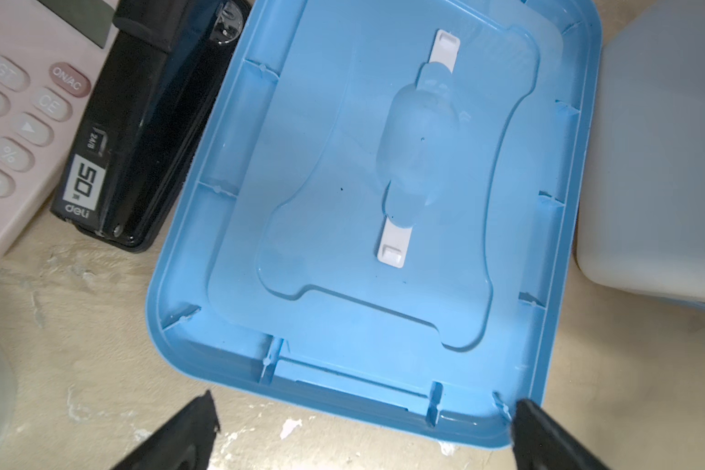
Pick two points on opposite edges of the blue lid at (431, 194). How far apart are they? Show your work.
True size ≈ 25.8 cm
Edge pixels: (198, 150), (574, 222)
Size in pixels = √((574 − 198)² + (222 − 150)²) = 383 px
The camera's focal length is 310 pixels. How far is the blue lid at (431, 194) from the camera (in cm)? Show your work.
Depth = focal length × true size ÷ size in pixels = 310 × 25.8 ÷ 383 = 20.9 cm
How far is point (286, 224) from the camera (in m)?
0.185
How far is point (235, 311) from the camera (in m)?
0.174
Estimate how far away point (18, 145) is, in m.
0.145
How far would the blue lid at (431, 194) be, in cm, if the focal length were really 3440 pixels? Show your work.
Depth = focal length × true size ÷ size in pixels = 3440 × 25.8 ÷ 383 = 231.7 cm
